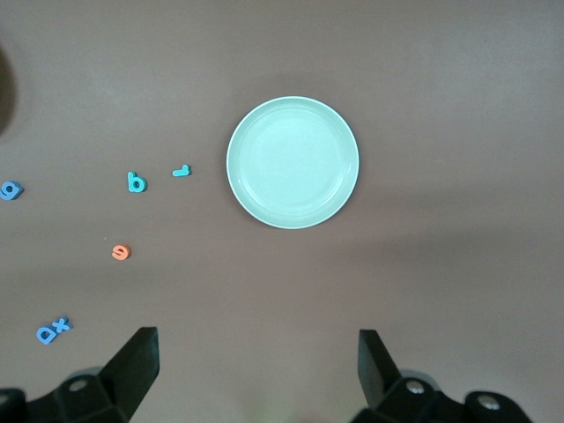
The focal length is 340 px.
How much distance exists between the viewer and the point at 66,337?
60.6 cm

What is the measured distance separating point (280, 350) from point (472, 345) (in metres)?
0.343

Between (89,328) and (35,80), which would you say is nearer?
(35,80)

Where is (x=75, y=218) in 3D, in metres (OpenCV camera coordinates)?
(-0.343, 0.010, 0.556)

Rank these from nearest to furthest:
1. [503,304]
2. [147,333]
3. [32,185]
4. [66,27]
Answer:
[147,333] → [66,27] → [32,185] → [503,304]

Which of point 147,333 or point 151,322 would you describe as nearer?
point 147,333

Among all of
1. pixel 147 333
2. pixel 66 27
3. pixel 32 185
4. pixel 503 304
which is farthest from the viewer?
pixel 503 304

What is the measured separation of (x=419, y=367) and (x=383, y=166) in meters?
0.373

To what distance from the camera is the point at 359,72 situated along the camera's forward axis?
0.504 metres

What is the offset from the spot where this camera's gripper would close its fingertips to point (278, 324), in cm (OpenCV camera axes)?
(0.1, 13.6, 43.4)

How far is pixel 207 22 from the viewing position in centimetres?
48.9

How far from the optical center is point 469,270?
572mm

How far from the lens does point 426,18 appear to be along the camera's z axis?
486 mm

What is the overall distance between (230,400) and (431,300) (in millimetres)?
409

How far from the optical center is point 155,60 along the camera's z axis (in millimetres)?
500

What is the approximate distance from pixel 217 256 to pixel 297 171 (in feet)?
0.639

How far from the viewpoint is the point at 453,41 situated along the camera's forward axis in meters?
0.493

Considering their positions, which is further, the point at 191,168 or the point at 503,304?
the point at 503,304

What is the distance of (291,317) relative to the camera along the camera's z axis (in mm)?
594

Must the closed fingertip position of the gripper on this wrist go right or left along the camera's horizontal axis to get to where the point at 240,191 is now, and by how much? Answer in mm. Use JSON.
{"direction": "left", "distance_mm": 57}

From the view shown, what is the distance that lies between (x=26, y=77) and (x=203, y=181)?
0.991 feet

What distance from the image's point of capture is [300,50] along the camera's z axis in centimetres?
49.7

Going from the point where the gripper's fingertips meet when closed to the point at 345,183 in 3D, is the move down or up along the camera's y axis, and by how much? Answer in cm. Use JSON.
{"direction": "up", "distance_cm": 10.4}

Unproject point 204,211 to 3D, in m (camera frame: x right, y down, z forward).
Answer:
(-0.129, -0.002, 0.553)

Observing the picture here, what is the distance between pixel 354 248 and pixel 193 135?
315mm

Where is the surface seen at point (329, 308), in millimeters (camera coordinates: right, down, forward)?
(78, 166, 590)

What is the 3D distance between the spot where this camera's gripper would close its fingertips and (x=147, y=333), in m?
0.052
